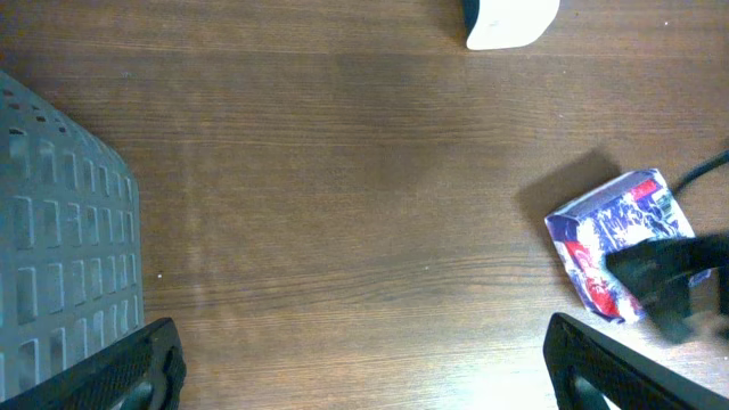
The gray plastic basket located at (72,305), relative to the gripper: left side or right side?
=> Confirmed: left.
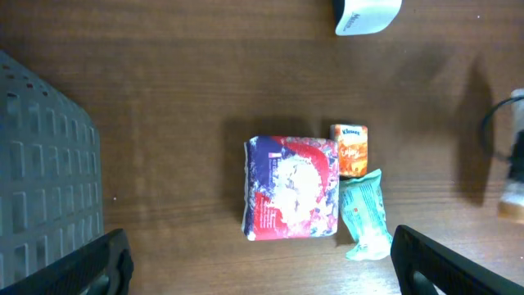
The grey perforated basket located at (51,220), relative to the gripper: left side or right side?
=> Confirmed: left.
